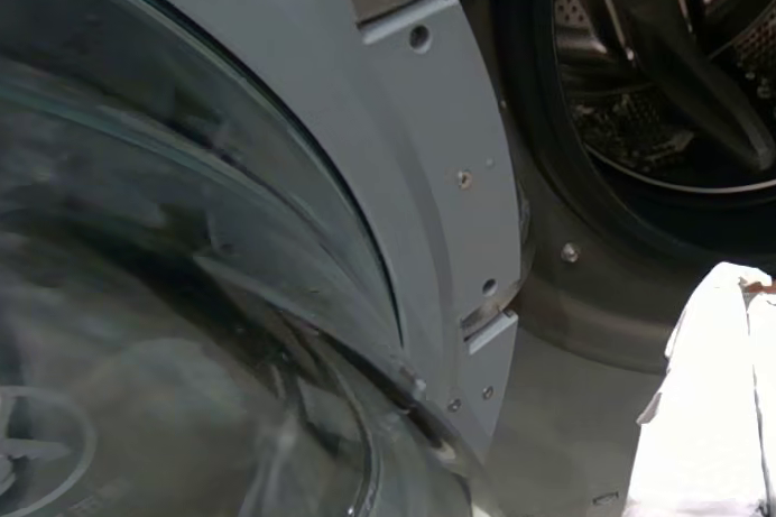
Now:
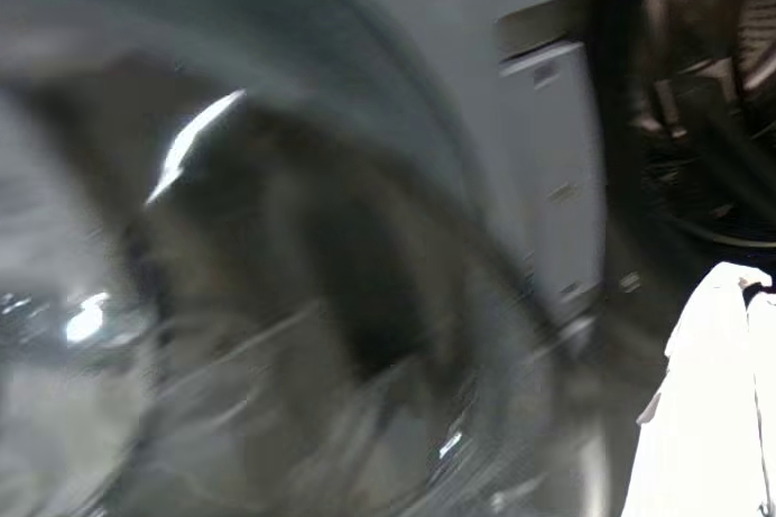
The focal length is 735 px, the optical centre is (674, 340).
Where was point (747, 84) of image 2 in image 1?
out of view
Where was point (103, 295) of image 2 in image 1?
out of view
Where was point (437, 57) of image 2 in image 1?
[264, 30]
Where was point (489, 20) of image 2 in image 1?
out of view
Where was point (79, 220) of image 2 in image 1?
out of view
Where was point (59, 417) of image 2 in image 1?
out of view
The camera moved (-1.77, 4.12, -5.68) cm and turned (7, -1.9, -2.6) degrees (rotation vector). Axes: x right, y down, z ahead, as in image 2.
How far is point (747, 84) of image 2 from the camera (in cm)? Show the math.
Same point in image 1: out of view, so can't triangulate
Depth by eye ≈ 101.5 cm
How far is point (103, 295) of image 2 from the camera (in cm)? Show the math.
Same point in image 1: out of view, so can't triangulate
Depth by eye ≈ 39.6 cm
